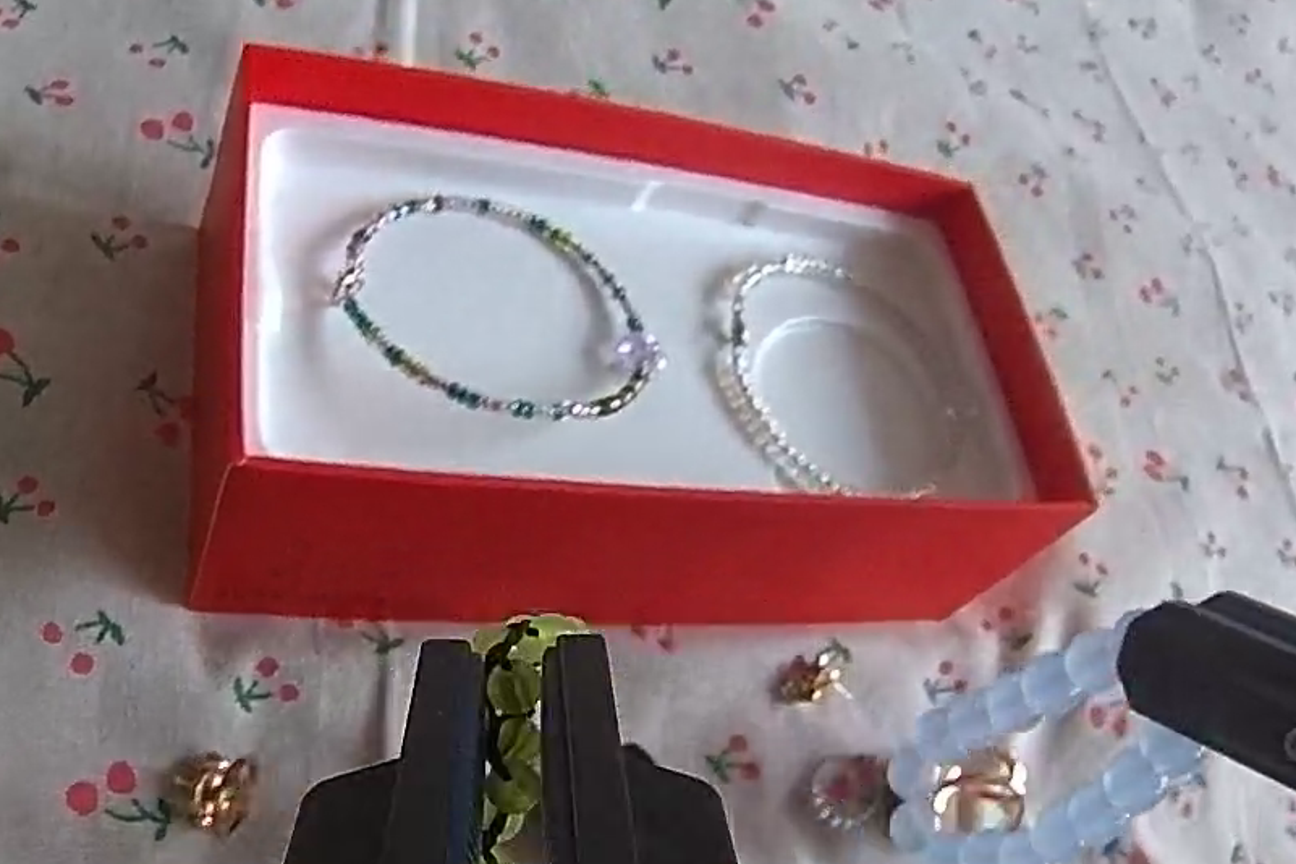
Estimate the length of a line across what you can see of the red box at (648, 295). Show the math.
Real size ≈ 10.9 cm
Opposite edges: (638, 622), (654, 111)
Size in the image = sqrt((654 - 638)^2 + (622 - 111)^2) = 511 px
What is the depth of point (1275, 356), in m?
0.38
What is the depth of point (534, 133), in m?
0.25
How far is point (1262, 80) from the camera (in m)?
0.49
